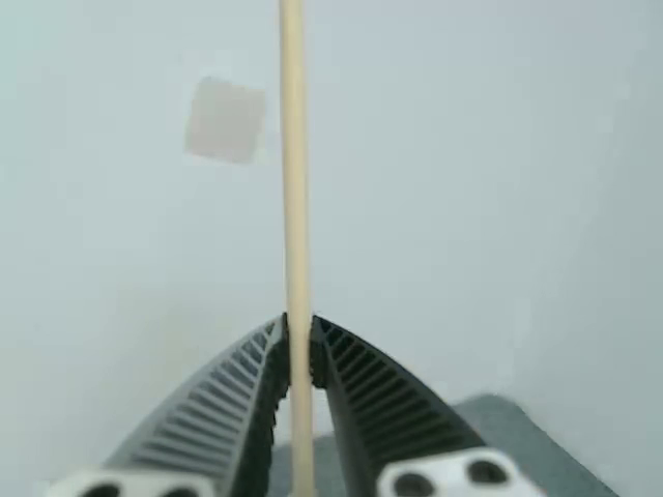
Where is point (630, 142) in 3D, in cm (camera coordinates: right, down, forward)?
(37.8, -13.4, 58.9)

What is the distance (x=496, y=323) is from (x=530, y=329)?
64mm

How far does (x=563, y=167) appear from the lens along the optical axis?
59.0cm

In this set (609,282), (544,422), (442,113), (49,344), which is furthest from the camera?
(544,422)

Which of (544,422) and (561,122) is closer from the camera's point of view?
(561,122)

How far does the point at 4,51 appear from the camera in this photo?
10.79 inches

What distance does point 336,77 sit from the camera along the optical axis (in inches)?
15.04

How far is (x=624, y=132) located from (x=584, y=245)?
15.3 cm

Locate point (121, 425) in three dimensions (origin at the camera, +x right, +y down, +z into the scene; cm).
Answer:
(-18.8, 15.9, 42.6)

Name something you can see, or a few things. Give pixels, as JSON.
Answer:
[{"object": "single chopstick", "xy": [294, 155]}]

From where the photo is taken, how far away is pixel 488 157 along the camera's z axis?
1.689 feet

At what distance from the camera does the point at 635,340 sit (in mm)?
589

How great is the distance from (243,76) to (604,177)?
1.645ft

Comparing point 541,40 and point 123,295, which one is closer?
point 123,295

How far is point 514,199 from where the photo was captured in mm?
571

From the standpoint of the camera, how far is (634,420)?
1.939ft

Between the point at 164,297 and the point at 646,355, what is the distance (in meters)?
0.569

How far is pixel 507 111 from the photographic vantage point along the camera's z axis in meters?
0.495
